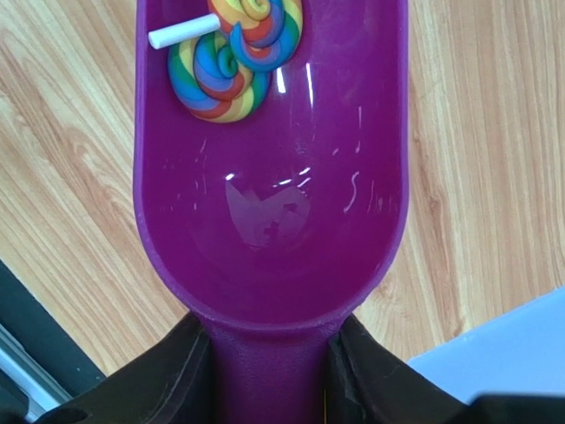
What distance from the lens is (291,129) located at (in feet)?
0.420

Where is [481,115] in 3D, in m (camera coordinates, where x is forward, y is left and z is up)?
(0.362, -0.126, 0.061)

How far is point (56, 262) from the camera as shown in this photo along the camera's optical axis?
32.7cm

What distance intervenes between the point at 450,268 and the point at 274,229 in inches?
12.93

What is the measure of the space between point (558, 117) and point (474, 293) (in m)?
0.150

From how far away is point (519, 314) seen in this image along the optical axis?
1.682ft

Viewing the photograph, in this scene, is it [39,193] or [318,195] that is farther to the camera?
[39,193]

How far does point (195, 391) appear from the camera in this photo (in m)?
0.087

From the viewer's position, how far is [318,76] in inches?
4.89

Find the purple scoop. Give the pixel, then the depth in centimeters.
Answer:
(274,228), 12.9 centimeters

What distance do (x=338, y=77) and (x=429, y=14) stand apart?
21.9 cm

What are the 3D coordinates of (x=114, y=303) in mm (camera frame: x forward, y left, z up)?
(354, 108, -59)

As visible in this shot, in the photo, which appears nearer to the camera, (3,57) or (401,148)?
(401,148)

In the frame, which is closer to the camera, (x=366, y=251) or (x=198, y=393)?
(x=198, y=393)

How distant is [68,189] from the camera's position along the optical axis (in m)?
0.306

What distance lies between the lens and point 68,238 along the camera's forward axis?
32.1 centimetres

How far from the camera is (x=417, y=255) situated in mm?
411
